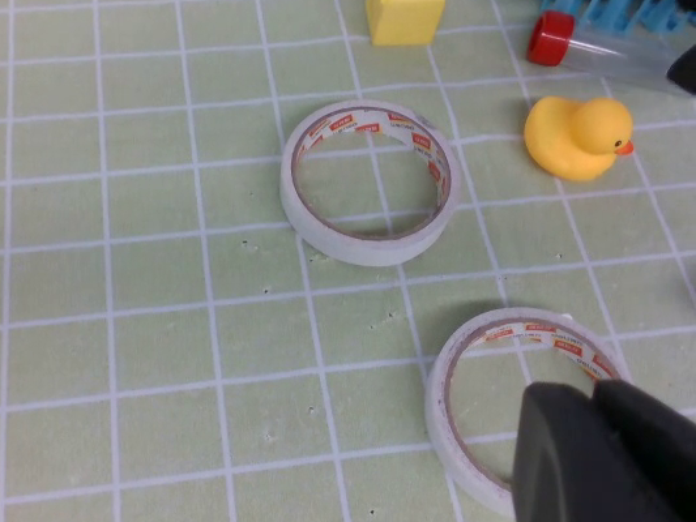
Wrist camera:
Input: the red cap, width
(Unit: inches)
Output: 1.0
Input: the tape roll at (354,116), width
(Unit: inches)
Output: 3.9
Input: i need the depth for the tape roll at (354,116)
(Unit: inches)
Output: 18.7
